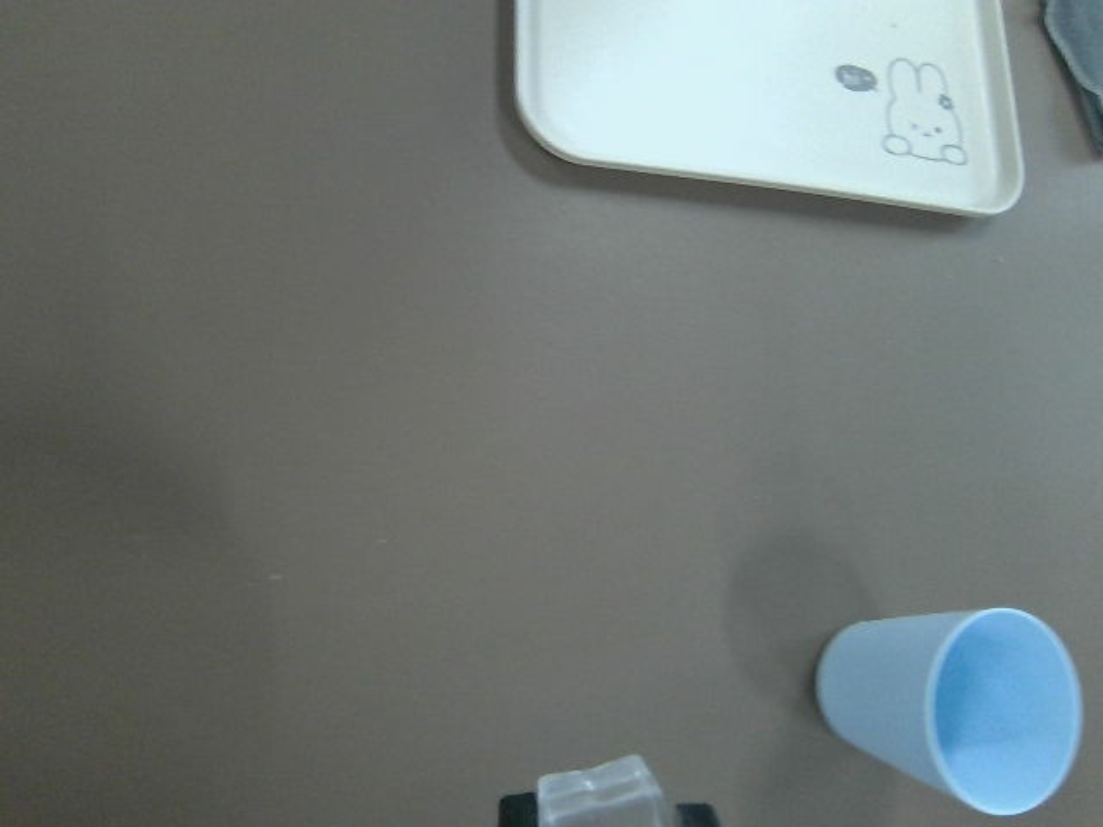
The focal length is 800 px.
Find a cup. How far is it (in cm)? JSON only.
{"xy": [962, 698], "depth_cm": 36.6}
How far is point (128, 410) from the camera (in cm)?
30.5
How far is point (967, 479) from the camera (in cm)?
42.7
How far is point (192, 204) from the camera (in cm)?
32.6
